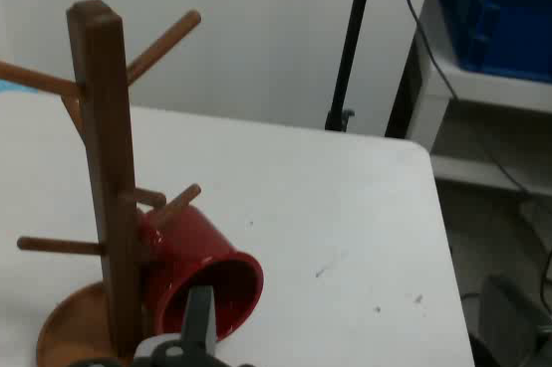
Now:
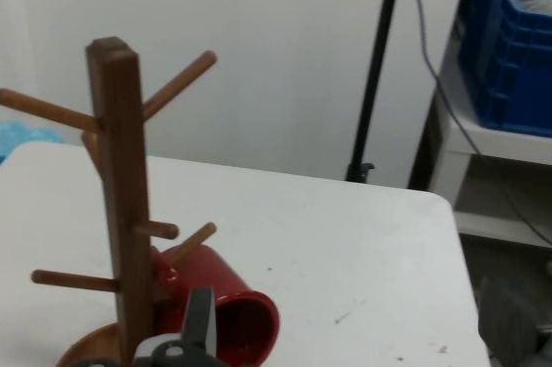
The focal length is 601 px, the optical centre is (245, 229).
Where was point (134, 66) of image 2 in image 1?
[117, 30]
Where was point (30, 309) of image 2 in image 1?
[13, 268]
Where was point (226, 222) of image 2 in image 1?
[208, 176]
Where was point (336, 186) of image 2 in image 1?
[316, 136]
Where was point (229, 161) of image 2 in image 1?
[207, 106]
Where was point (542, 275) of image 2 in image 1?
[514, 216]
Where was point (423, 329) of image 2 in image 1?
[402, 281]
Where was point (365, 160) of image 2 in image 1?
[345, 106]
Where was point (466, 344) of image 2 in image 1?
[443, 295]
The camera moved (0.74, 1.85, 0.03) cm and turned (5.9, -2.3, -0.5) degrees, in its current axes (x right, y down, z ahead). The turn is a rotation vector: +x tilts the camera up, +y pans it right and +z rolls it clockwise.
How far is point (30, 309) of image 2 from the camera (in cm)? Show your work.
In image 1: (13, 268)
Lens distortion: small
With the camera's turn undone = (13, 268) rotated by (-5.9, 2.3, 0.5) degrees = (37, 328)
Disparity in y = 328 - 309 = 19 px
Pixels from centre = 328 - 229 = 99 px
Depth = (focal length · move down - pixels from centre · move ahead) / disparity = (601 · 1.85 - 99 · 0.03) / 19 = (1111.85 - 2.97) / 19 = 1108.88 / 19 = 58.4 cm
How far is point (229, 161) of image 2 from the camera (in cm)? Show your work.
In image 1: (207, 106)
Lens distortion: small
With the camera's turn undone = (207, 106) rotated by (-5.9, 2.3, 0.5) degrees = (232, 169)
Disparity in y = 169 - 161 = 8 px, too small to triangulate
Depth ≈ 128.0 cm
